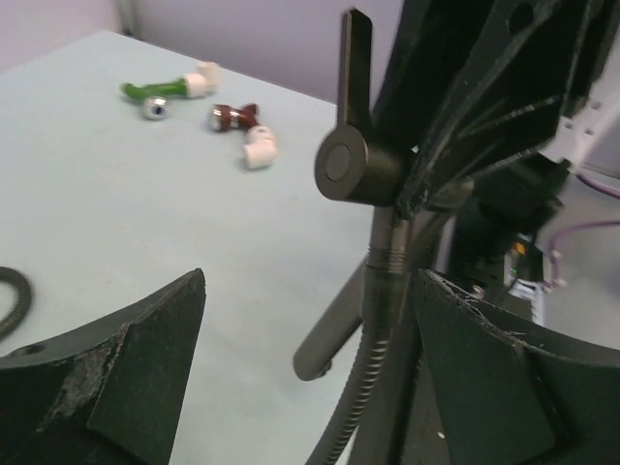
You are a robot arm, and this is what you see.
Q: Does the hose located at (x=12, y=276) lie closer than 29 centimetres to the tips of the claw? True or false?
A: False
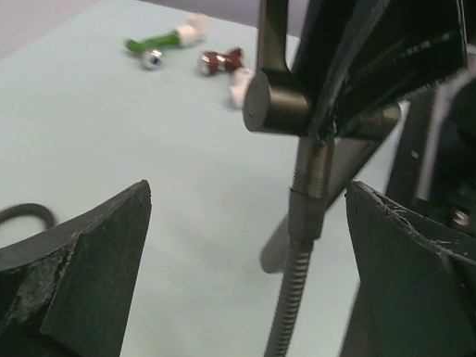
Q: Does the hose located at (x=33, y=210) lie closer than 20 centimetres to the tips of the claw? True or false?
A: False
